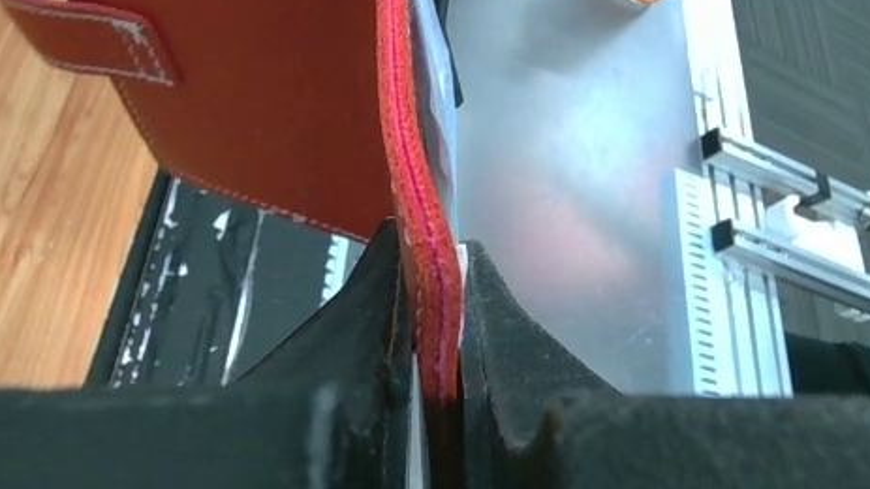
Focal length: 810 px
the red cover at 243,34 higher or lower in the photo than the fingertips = higher
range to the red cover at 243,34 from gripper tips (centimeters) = 5
